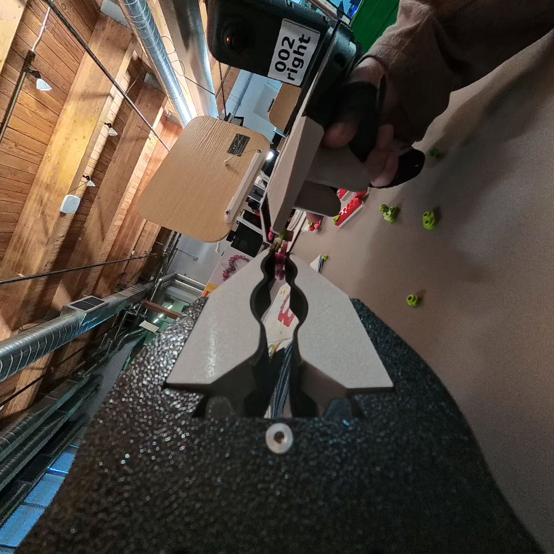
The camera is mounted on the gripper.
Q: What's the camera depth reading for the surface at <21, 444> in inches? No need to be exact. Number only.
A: 172
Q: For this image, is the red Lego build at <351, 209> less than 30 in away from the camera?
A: Yep
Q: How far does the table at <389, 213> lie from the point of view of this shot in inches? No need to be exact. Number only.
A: 8
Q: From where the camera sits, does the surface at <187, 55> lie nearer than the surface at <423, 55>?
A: Nope
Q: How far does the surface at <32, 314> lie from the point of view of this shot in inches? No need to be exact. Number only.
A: 152
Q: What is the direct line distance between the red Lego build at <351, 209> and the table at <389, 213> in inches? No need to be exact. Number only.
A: 4
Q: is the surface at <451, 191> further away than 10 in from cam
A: Nope
